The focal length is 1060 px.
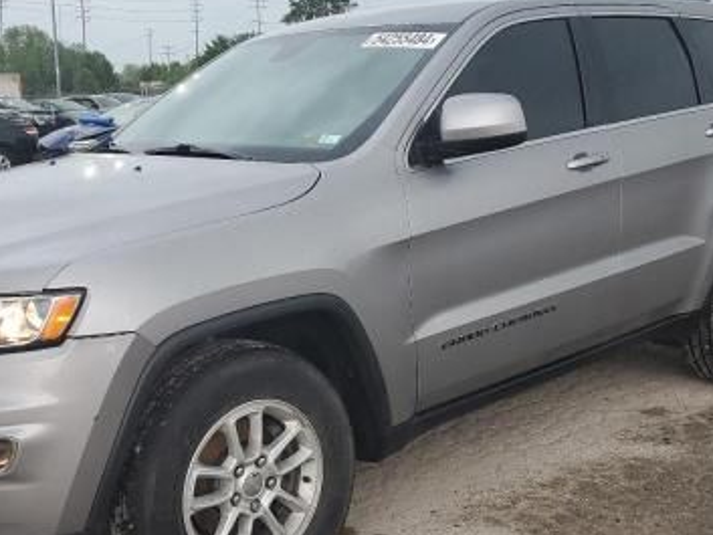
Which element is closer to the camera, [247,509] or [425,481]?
[247,509]

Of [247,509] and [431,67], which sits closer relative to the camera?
[247,509]

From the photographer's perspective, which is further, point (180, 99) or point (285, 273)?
point (180, 99)

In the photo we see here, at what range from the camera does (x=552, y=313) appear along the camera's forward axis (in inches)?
151

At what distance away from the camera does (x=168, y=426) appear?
2.74 m

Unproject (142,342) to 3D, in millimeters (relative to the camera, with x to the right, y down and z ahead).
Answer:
(-546, 190, 2680)

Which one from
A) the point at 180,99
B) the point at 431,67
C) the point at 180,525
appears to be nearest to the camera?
the point at 180,525

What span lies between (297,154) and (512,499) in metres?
1.50

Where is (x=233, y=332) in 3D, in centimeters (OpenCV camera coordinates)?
(-35, 18, 296)

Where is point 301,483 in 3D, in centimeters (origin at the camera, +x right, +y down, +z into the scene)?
(-16, 64, 313)

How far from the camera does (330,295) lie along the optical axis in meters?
3.08

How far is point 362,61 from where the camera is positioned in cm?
381

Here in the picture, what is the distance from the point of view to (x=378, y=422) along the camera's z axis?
332 cm

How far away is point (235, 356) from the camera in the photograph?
2.90 m

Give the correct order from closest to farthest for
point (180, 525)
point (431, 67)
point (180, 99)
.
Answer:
point (180, 525) → point (431, 67) → point (180, 99)

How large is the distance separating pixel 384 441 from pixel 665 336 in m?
1.80

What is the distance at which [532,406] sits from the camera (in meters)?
4.93

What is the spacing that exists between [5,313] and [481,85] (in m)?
1.90

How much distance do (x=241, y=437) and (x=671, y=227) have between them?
2.24 meters

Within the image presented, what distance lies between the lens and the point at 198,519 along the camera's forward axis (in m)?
2.96

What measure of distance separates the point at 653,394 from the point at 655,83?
147 cm

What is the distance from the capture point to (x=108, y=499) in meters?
2.69

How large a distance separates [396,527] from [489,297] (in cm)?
87
